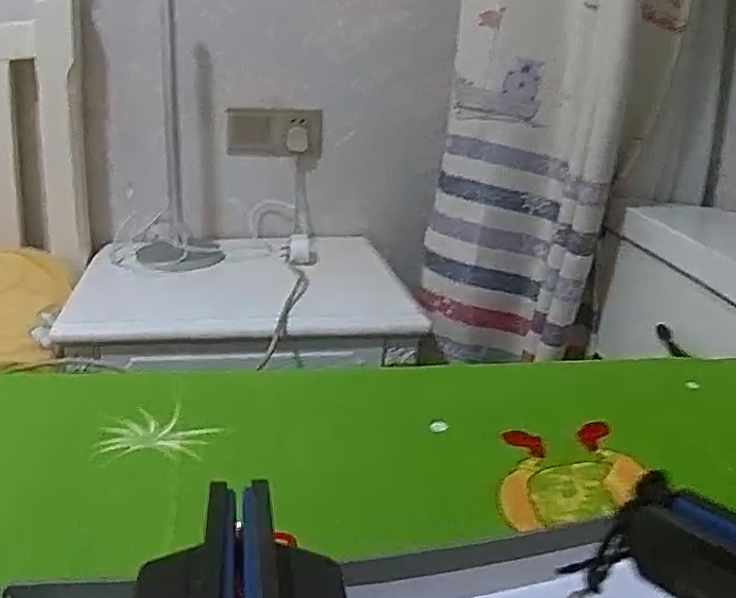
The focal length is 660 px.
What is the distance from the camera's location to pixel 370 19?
3.759ft

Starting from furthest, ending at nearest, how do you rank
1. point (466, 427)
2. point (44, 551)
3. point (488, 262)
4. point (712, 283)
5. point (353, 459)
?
point (488, 262) > point (712, 283) > point (466, 427) > point (353, 459) > point (44, 551)

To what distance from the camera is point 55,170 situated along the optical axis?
1069mm

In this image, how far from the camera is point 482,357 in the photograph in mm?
991

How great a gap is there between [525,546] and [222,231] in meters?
1.05

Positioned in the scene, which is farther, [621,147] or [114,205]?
[114,205]

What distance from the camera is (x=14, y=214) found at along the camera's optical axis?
107.8 centimetres

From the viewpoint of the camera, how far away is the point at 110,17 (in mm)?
1036

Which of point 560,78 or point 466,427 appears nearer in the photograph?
point 466,427

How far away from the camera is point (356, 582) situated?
23.5cm

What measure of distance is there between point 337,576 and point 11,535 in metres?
0.24

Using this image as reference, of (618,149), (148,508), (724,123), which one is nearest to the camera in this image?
(148,508)

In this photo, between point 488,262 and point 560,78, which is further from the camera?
point 488,262

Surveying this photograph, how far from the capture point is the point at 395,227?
4.247 ft

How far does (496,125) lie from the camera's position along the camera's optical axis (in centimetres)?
92.6

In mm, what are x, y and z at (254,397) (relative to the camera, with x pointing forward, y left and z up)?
(403, 70, -62)

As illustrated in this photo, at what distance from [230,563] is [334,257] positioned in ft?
3.46

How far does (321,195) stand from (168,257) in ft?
1.05

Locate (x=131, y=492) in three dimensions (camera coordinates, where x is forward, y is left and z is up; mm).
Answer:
(302, 117, -97)

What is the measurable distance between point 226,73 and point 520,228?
59.0cm

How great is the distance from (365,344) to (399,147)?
1.640 feet

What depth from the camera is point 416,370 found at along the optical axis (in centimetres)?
45.1

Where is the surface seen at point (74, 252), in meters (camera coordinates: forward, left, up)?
(1.127, 0.537, 0.092)
